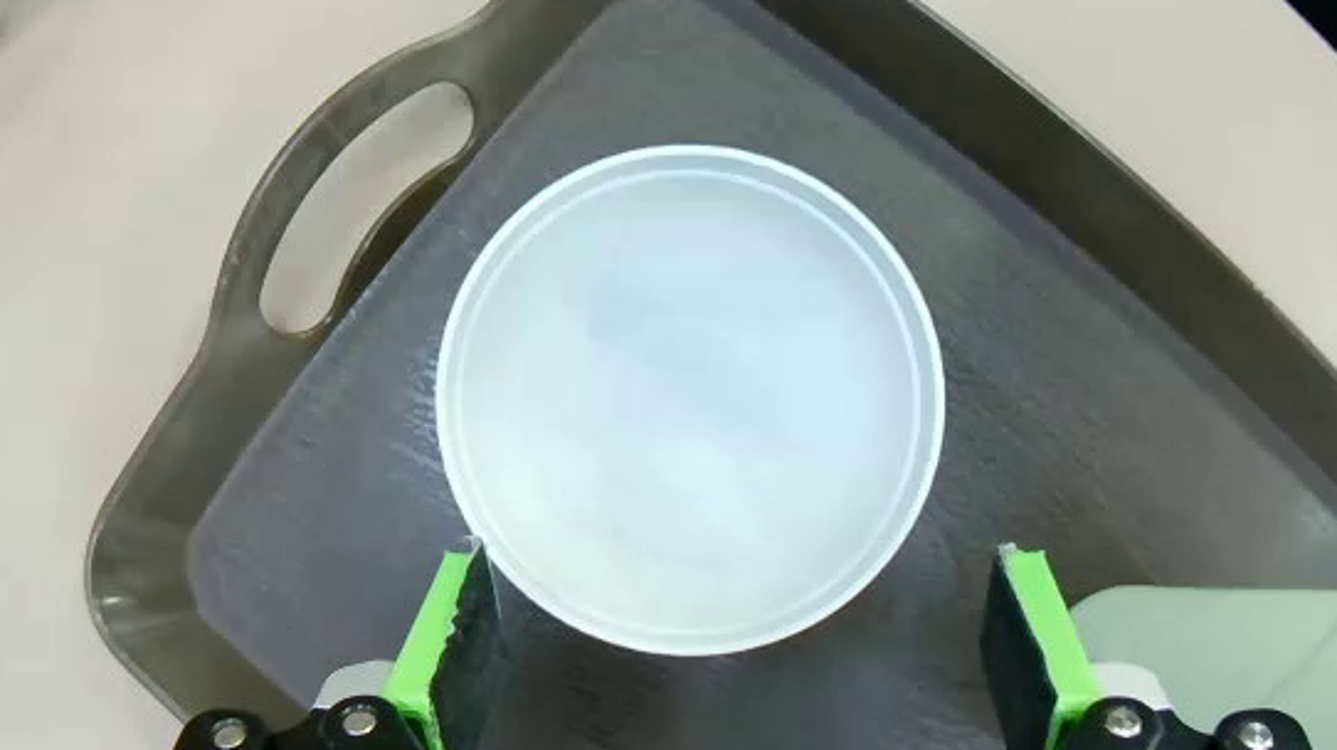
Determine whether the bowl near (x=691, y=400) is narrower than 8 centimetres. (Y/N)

N

